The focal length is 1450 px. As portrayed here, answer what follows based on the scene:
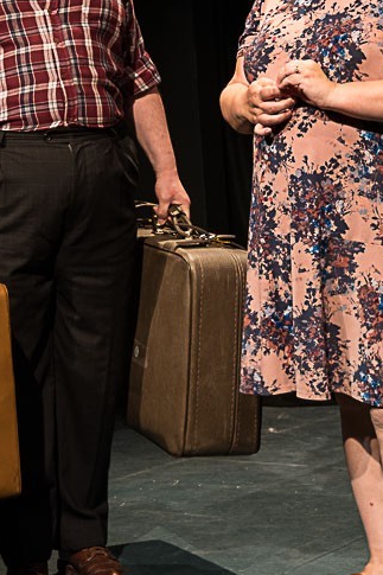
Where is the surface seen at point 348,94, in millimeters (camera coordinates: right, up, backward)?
(265, 327, -2446)

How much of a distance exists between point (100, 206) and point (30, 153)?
0.19 m

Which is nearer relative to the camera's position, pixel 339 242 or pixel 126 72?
pixel 339 242

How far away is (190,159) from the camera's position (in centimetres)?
541

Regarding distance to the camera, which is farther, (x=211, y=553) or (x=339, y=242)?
(x=211, y=553)

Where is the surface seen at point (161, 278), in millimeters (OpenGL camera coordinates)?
(-61, 20, -2989)

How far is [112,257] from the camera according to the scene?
3.00 metres

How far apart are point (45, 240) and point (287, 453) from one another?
5.72ft

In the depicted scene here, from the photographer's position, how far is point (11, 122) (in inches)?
112

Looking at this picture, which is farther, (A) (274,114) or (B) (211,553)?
(B) (211,553)

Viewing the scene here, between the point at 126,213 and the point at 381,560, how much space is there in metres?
0.86

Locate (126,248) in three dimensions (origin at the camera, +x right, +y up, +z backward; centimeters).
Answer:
(-14, 8, -304)

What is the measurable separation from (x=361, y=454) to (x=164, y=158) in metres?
0.78

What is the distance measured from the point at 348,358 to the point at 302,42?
1.87 ft

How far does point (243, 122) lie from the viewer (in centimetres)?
271

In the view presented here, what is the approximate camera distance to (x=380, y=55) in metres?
2.51

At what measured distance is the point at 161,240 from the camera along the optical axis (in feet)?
10.00

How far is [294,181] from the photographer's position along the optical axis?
2587 millimetres

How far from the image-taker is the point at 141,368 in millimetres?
3054

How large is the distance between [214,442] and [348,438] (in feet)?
0.87

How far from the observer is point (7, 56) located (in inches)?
113
